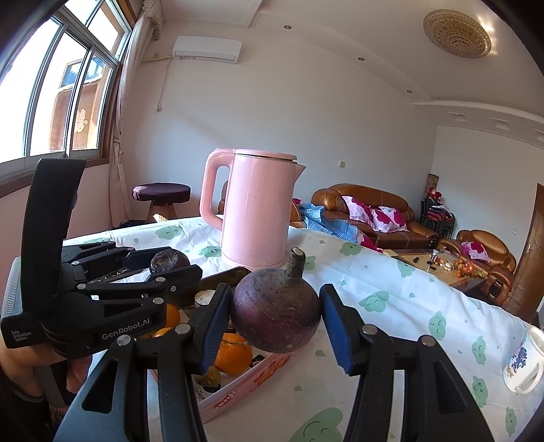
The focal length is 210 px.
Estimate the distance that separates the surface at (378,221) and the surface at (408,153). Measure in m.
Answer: Approximately 1.92 m.
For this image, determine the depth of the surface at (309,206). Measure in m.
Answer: Approximately 1.57 m.
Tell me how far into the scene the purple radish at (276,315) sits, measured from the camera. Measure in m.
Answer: Approximately 0.09 m.
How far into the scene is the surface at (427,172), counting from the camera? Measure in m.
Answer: Approximately 3.45 m.
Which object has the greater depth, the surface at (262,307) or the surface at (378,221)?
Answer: The surface at (378,221).
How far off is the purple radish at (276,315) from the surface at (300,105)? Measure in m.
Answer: Approximately 2.80 m.
